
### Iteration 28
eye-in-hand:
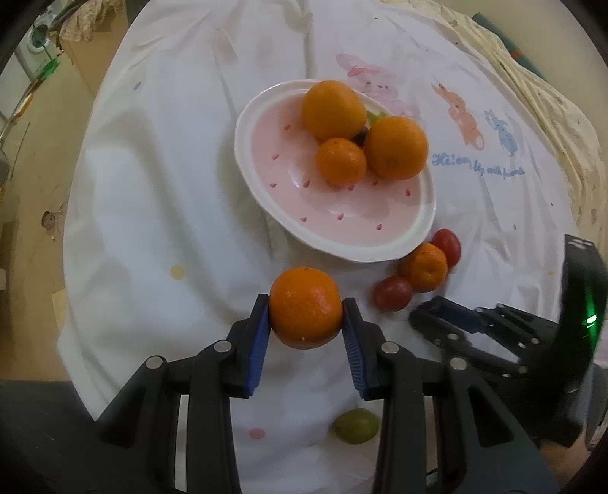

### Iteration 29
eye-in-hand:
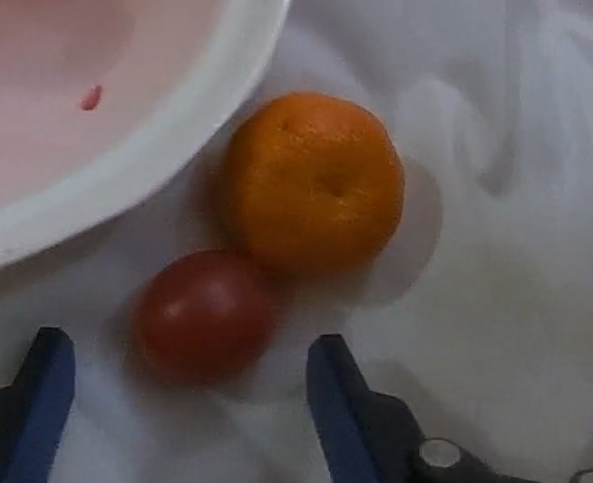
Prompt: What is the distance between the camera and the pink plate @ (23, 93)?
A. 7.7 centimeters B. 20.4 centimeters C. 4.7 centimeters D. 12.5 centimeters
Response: D.

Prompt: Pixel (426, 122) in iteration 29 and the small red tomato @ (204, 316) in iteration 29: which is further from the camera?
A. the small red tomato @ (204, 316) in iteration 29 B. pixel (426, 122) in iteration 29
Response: B.

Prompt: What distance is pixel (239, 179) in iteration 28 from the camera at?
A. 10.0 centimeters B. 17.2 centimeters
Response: B.

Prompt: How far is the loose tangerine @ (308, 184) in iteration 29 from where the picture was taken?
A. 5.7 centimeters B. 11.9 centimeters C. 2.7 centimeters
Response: B.

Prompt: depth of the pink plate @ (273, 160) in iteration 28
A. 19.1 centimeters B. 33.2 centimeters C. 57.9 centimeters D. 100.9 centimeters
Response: A.

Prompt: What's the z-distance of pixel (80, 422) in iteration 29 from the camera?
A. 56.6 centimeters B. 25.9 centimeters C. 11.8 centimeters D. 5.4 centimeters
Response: C.

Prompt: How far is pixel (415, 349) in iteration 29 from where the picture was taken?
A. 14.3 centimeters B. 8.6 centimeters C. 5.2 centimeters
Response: A.

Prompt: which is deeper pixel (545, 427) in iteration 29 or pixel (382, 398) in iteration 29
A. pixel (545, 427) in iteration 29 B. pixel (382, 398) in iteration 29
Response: A.

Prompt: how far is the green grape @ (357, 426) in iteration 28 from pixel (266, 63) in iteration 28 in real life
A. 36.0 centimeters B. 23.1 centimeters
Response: A.

